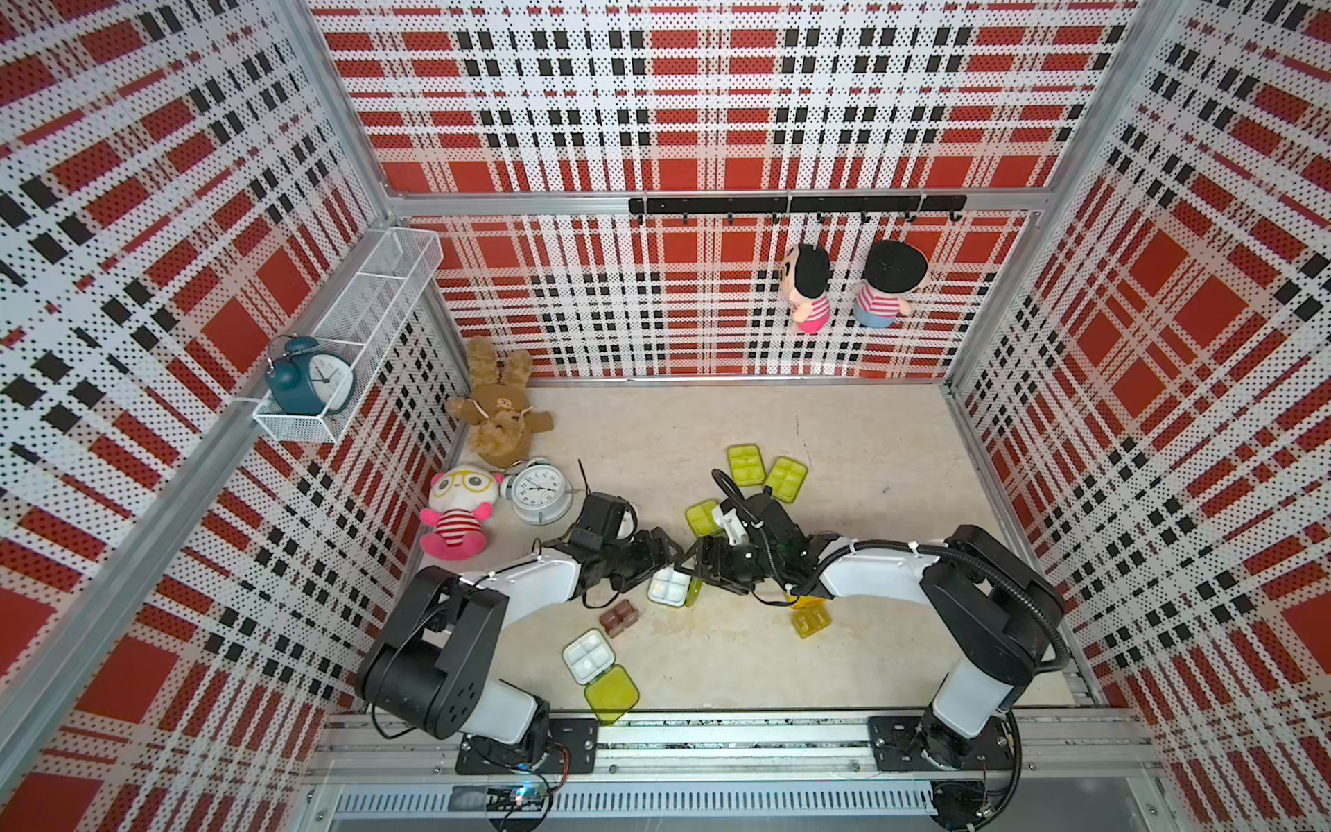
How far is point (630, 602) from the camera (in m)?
0.880
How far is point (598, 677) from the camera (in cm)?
80.8
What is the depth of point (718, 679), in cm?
81.7
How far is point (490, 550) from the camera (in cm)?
96.1
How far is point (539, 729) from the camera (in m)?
0.663
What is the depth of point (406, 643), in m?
0.454
